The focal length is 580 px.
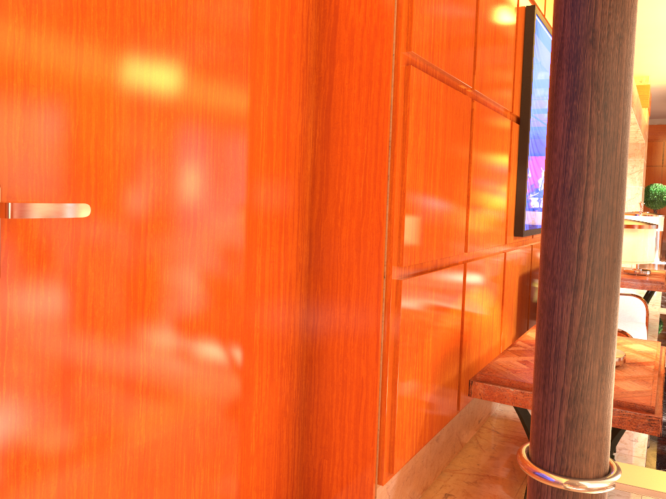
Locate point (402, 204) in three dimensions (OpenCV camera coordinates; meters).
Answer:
(0.26, -0.08, 2.16)

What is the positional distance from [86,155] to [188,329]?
61 centimetres

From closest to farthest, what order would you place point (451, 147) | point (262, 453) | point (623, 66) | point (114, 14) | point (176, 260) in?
point (623, 66), point (114, 14), point (176, 260), point (262, 453), point (451, 147)

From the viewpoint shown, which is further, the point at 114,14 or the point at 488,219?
the point at 488,219

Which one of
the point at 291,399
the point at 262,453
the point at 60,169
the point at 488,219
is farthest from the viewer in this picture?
the point at 488,219

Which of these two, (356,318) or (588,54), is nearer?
(588,54)

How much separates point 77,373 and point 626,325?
14.4 feet

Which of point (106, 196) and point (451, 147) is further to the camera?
point (451, 147)

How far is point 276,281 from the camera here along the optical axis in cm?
211

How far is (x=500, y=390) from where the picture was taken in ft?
7.91

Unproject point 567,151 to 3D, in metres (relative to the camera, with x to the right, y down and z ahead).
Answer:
(0.09, -0.03, 0.22)

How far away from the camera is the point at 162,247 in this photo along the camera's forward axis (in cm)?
162

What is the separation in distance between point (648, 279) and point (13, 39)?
20.3ft

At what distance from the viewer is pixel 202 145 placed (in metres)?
1.74

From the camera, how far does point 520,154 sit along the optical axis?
144 inches

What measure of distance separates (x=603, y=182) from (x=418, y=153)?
2.05 metres

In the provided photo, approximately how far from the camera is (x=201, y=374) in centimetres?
179

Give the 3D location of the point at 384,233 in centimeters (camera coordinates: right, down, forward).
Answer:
(19, 3, 212)

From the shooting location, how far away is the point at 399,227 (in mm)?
2168

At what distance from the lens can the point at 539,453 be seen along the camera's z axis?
0.75ft

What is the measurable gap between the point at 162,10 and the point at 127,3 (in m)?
0.12

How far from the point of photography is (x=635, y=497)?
2673 millimetres

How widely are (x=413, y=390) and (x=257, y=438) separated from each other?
66 cm
